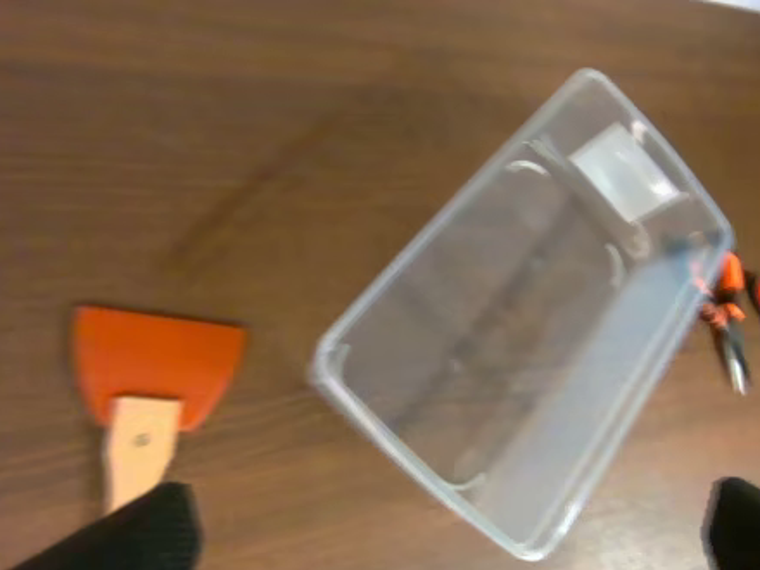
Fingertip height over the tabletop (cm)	30.6
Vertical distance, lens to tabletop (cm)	39.8
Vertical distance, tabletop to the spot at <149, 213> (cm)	0.0
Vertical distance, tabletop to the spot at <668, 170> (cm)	8.7
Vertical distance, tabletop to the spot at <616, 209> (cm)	1.9
